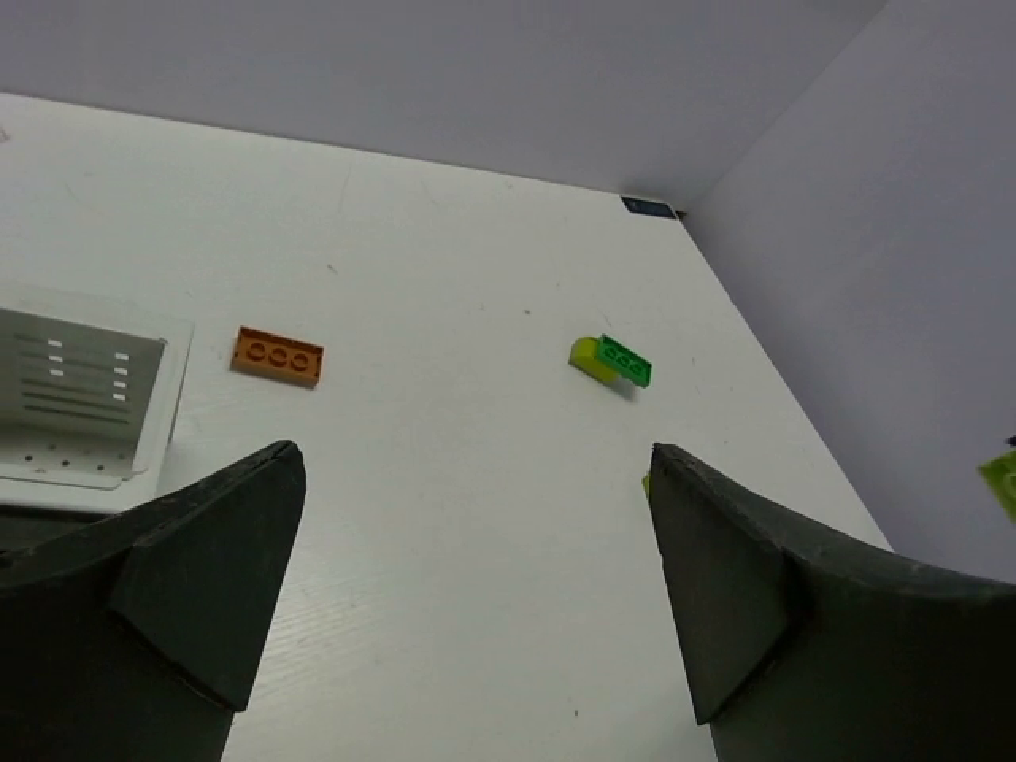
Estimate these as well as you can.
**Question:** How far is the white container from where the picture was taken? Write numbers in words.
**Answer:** thirty-one centimetres

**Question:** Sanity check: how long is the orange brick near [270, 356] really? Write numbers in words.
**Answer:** six centimetres

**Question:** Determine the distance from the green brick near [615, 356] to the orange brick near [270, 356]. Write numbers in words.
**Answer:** thirty-four centimetres

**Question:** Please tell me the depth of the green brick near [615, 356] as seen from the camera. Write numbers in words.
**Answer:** sixty-three centimetres

